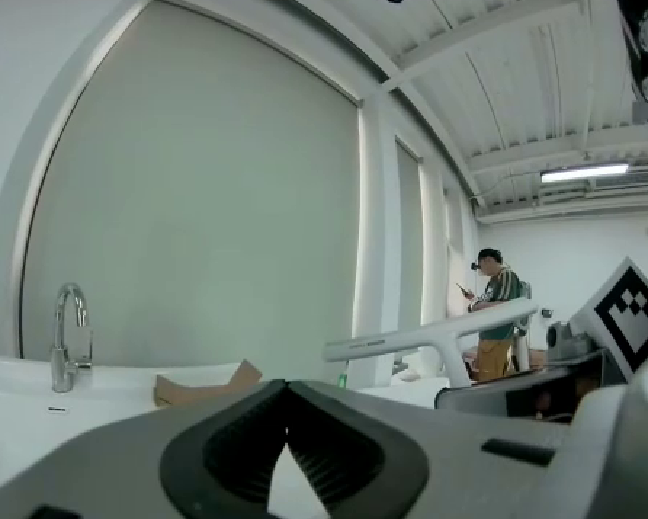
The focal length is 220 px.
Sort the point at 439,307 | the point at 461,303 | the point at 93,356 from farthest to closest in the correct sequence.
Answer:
the point at 461,303, the point at 439,307, the point at 93,356

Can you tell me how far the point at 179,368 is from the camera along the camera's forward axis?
1.609 feet

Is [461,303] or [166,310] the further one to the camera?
[461,303]

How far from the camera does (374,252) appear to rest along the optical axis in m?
1.315

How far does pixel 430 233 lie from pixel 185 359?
2190mm

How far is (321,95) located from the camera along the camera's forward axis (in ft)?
4.174

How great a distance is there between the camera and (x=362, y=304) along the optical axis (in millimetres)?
1293

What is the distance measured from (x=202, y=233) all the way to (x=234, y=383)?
543 millimetres

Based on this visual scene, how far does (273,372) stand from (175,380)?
0.522m

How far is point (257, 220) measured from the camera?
2.989ft

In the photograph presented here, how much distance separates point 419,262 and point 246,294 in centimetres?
166.6

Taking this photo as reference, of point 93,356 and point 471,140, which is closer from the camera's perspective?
point 93,356

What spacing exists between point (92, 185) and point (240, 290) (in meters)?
0.672

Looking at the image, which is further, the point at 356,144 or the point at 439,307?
the point at 439,307

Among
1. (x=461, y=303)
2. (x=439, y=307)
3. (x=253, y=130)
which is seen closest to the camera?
(x=253, y=130)

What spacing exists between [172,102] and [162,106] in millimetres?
50

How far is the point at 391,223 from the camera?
4.440ft

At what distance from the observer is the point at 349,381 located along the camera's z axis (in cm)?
121.1

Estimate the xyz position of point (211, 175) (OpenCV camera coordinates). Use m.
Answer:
(-0.436, -0.345, 0.775)

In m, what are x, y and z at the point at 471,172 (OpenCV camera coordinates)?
(1.824, -1.077, 2.443)

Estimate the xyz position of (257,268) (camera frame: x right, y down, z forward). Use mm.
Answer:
(-279, 35, 897)

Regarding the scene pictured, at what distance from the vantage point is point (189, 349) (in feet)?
2.191

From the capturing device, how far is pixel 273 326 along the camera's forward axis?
3.059ft
